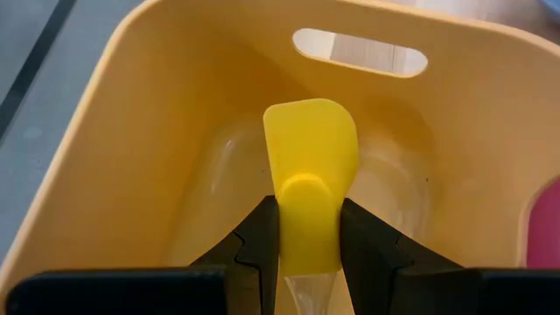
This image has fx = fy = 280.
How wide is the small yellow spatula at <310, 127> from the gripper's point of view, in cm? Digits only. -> 2.6
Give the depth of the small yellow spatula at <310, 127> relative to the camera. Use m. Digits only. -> 0.095
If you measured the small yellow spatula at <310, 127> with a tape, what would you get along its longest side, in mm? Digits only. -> 58
